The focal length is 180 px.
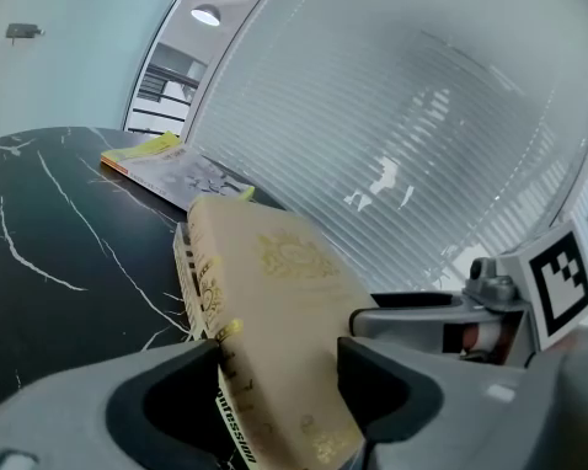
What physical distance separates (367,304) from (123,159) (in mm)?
412

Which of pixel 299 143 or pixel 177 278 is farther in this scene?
pixel 299 143

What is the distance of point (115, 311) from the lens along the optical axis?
0.104 m

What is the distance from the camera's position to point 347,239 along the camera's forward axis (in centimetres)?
47.7

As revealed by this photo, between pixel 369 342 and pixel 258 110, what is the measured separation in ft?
2.060

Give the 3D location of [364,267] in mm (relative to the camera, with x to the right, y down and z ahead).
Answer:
(187, 84, 469)

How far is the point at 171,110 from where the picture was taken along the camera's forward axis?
1.387 meters

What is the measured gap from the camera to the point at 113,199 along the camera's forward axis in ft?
0.617

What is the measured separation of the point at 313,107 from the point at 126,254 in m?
0.516

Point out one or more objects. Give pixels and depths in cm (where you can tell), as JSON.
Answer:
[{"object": "book", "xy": [271, 309], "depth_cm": 10.6}, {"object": "table", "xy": [0, 262]}]

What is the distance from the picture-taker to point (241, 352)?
7.6cm

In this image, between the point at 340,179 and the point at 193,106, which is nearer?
the point at 340,179

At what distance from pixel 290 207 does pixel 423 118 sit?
403 mm

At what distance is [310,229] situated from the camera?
0.576ft

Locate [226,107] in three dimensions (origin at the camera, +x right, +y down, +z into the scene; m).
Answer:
(-0.220, -0.437, 0.551)

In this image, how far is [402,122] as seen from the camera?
14.71 inches

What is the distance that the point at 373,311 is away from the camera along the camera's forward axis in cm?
11.7

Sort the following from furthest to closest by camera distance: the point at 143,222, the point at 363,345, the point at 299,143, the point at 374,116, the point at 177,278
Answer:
1. the point at 299,143
2. the point at 374,116
3. the point at 143,222
4. the point at 177,278
5. the point at 363,345
